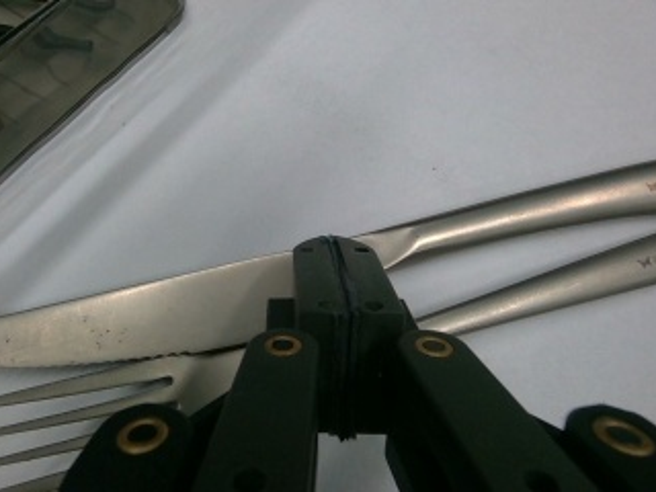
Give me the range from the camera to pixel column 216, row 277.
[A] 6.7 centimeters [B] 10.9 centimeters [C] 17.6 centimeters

[B] 10.9 centimeters

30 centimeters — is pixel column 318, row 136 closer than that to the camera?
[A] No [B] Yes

[B] Yes

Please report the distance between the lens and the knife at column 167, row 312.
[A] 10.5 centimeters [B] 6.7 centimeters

[A] 10.5 centimeters

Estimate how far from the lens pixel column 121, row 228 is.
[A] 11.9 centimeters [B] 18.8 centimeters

[A] 11.9 centimeters

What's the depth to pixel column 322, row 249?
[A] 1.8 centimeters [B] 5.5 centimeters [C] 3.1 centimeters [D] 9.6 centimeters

[D] 9.6 centimeters

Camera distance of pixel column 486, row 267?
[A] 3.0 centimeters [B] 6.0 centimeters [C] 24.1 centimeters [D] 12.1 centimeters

[D] 12.1 centimeters

